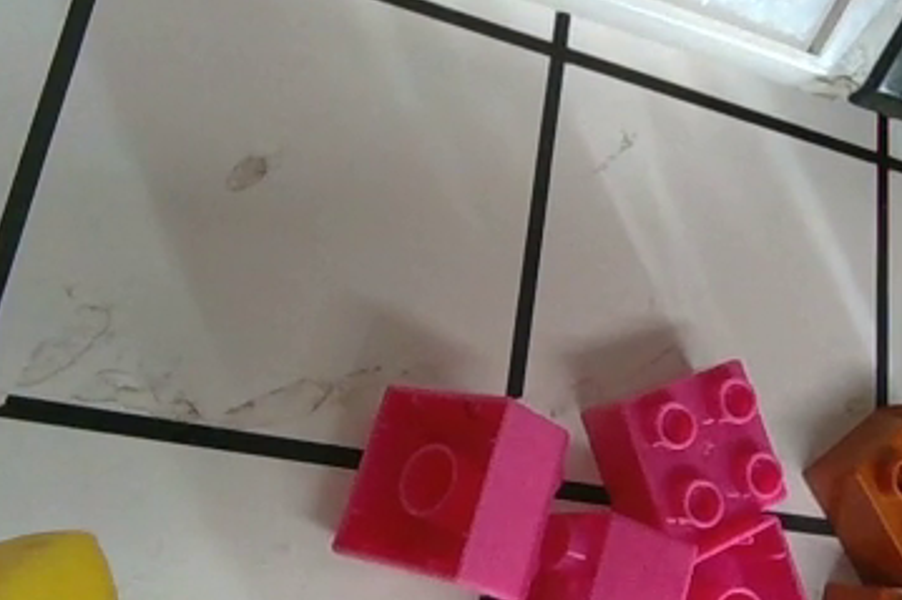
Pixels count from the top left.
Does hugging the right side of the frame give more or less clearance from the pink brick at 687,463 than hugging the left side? less
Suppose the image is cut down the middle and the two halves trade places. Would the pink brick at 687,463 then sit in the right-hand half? no
